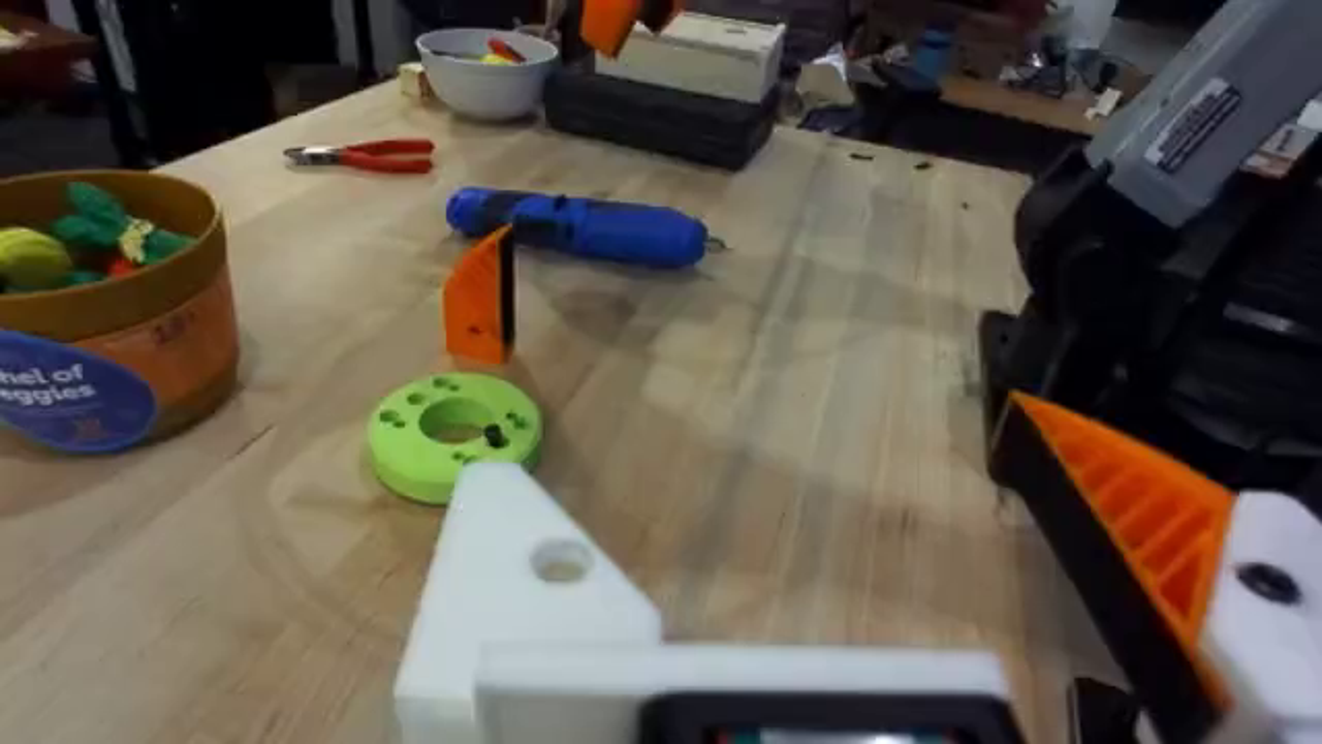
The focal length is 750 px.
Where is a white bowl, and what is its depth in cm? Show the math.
Position in the image: (486, 67)
Edges: (426, 74), (548, 74)
Size in pixels = 548 - 426 = 122 px
True size ≈ 12.8 cm
Distance = focal length · true size / size in pixels = 750 · 12.8 / 122 = 78.7 cm
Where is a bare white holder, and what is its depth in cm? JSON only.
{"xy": [525, 600], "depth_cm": 12.4}
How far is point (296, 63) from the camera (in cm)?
253.9
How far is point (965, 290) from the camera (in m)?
0.62
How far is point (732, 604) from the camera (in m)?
0.34
